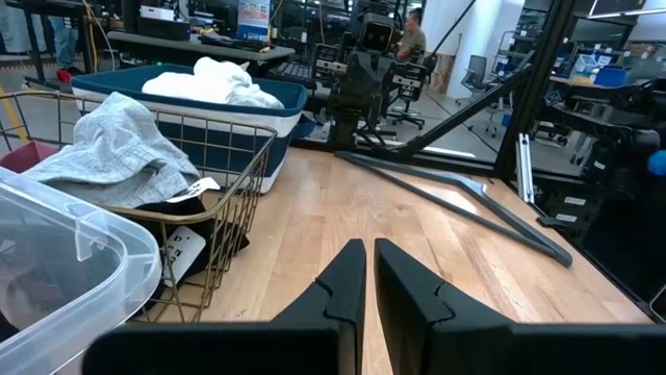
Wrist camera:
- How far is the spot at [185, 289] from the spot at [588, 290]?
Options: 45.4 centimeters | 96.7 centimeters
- 45.4 centimeters
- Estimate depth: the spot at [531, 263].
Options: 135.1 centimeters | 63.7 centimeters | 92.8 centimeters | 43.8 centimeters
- 43.8 centimeters
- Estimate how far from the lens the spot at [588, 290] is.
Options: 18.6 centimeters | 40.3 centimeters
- 40.3 centimeters
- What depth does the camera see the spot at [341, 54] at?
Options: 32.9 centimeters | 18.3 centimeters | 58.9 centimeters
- 58.9 centimeters
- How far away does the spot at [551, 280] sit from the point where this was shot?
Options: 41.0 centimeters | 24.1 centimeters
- 41.0 centimeters
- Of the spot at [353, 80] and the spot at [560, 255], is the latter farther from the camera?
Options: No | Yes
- No
